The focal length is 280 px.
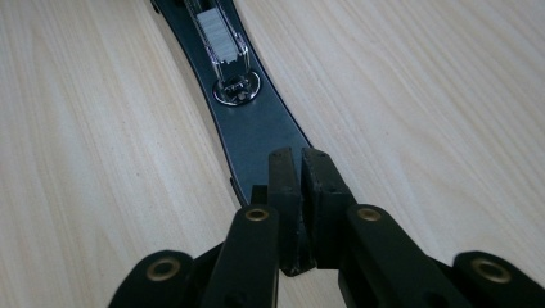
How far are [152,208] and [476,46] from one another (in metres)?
0.233

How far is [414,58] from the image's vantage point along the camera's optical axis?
0.185m

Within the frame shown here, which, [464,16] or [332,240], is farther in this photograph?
[464,16]

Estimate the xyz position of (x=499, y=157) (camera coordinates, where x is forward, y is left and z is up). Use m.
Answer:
(0.168, -0.138, -0.002)

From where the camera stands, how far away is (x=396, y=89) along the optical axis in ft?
0.589

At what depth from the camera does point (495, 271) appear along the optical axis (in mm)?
55

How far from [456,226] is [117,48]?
0.787 ft

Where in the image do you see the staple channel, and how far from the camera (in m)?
[221,39], 0.142 m

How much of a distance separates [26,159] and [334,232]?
0.626 feet

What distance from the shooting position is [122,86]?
180 millimetres

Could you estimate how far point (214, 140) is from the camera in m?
0.171

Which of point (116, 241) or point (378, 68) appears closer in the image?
point (116, 241)

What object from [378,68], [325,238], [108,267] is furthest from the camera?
[378,68]

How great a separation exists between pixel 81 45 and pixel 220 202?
14.5 centimetres

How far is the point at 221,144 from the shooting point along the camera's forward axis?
0.157 meters

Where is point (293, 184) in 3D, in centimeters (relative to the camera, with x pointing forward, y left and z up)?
(7.9, -0.6, -0.9)

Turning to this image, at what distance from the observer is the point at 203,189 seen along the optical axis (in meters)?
0.163

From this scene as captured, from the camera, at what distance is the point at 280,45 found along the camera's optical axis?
18.8cm
